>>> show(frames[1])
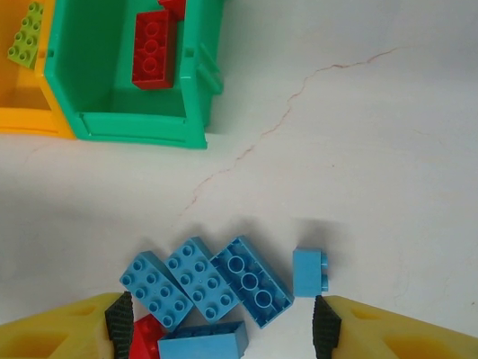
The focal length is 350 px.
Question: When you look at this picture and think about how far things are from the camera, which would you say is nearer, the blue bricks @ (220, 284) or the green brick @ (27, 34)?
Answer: the blue bricks

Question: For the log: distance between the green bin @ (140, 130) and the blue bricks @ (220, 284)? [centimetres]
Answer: approximately 13.7 cm

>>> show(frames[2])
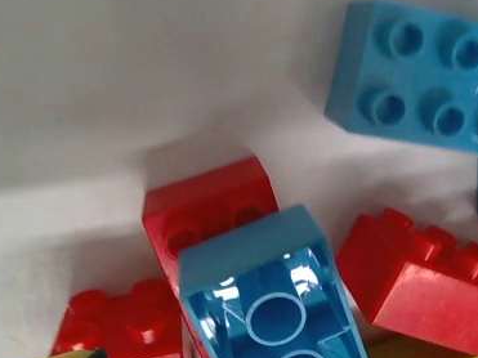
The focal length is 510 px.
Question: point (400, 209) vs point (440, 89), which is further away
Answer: point (400, 209)

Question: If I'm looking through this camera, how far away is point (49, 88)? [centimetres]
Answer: approximately 12.7 cm

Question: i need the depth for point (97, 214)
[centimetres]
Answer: approximately 13.8 cm

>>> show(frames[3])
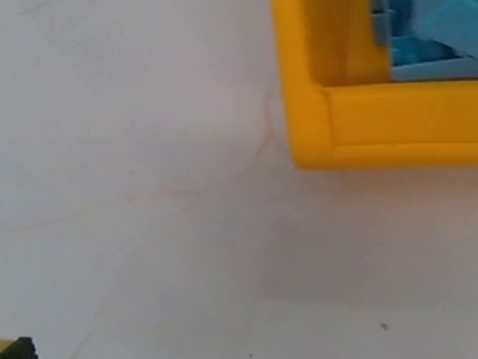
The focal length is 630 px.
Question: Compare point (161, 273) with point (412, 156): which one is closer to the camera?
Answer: point (412, 156)

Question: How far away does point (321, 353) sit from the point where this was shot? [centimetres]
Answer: approximately 21.1 cm

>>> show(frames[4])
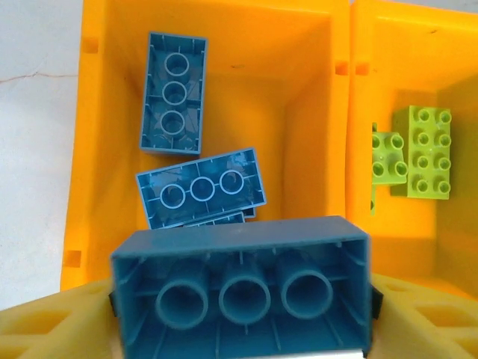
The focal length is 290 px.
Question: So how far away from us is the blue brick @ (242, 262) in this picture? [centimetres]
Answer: approximately 7.7 cm

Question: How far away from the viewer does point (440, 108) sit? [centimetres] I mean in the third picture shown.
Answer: approximately 19.2 cm

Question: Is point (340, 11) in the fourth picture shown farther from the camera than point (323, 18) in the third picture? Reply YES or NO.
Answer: NO

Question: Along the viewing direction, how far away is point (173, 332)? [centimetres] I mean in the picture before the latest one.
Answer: approximately 23.0 cm

